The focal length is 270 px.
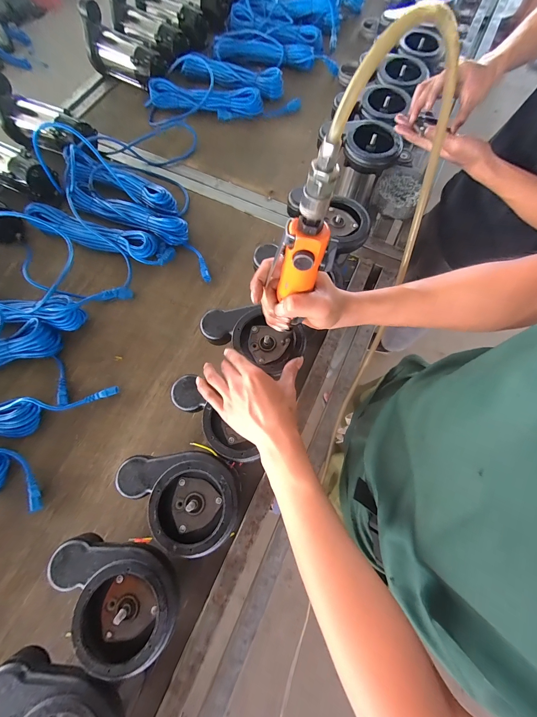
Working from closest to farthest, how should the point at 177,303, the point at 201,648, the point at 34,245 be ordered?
the point at 201,648
the point at 177,303
the point at 34,245

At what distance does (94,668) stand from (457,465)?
44.6cm

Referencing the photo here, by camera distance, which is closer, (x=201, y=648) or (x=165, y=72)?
(x=201, y=648)

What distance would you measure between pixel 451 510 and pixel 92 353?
2.265 ft

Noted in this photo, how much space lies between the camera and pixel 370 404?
468 mm

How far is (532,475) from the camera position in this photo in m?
0.202

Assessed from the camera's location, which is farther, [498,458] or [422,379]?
[422,379]

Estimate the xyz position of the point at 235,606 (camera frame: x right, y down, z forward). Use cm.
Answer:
(-13.3, 98.0, 108.8)

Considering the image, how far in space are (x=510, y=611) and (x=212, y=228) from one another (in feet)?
2.659

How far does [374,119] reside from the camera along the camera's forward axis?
59.3 cm

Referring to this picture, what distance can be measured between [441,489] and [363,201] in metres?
0.688

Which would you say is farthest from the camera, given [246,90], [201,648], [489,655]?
[246,90]

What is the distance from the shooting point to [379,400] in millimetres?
451

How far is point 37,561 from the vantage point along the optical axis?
49.5 cm

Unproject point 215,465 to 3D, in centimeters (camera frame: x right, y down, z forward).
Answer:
(-7.3, 14.5, 37.4)

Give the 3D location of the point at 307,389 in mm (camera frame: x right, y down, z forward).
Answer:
(80, 65, 569)

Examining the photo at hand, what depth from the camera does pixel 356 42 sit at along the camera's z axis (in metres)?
1.029

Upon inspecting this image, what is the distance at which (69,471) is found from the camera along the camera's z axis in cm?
54.6

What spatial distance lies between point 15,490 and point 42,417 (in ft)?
0.469

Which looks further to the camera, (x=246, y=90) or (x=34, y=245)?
(x=246, y=90)

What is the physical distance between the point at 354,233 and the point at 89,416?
2.111 ft

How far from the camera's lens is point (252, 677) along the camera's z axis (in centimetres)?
110.8

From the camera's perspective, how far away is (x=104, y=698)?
0.309 meters
